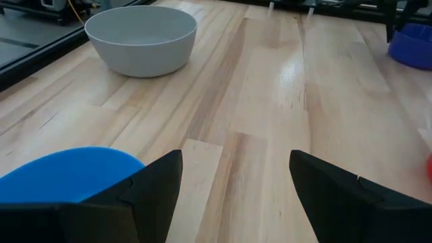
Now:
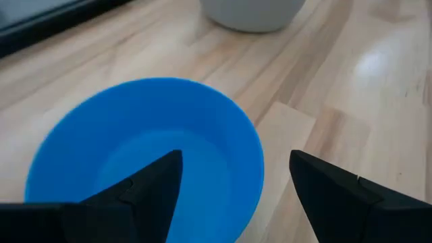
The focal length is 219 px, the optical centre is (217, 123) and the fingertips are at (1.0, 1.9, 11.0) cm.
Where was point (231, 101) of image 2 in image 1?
[137, 160]
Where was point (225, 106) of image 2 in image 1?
[133, 164]
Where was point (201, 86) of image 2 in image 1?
[110, 151]
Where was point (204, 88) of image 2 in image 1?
[113, 152]
